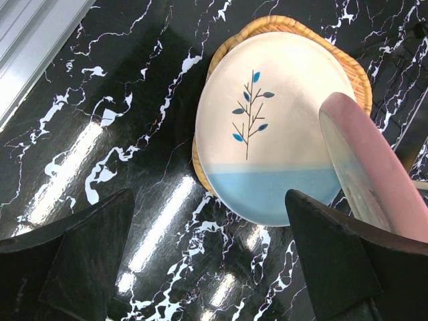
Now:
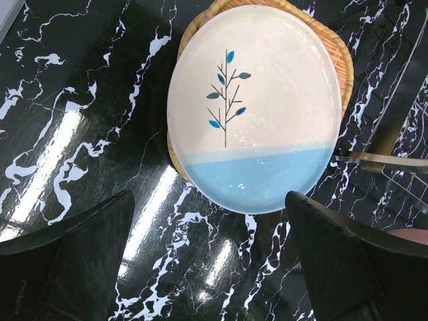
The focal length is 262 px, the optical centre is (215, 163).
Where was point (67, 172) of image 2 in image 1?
[98, 174]
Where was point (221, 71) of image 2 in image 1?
[247, 89]
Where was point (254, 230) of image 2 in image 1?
[268, 244]
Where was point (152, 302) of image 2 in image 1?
[163, 307]
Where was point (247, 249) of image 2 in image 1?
[260, 263]
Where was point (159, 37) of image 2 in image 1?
[191, 56]
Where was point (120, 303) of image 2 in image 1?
[133, 304]
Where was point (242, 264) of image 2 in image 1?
[254, 278]
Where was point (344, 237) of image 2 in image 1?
on the gripper
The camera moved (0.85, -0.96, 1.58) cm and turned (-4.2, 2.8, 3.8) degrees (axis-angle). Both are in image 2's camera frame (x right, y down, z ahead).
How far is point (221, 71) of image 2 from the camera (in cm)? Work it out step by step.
Match in image 1: (247, 89)
Lens distortion: small
Corrected for the turn = (247, 89) rotated by (4.2, -2.8, -3.8) degrees = (229, 67)
Parallax in x = 229 − 221 = 8 px, too small to triangulate
Estimated depth ≈ 24.5 cm
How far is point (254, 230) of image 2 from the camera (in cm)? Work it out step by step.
Match in image 1: (268, 244)
Lens distortion: small
Corrected for the turn = (268, 244) rotated by (4.2, -2.8, -3.8) degrees = (258, 220)
Parallax in y = 220 − 230 = -10 px
Pixels from centre = 220 − 163 = 57 px
Depth = (focal length × move down − pixels from centre × move ahead) ÷ parallax = (262 × (-0.96) − 57 × 1.58) ÷ (-10) = (-251.52 − 90.06) ÷ (-10) = -341.58 ÷ (-10) = 34.2 cm
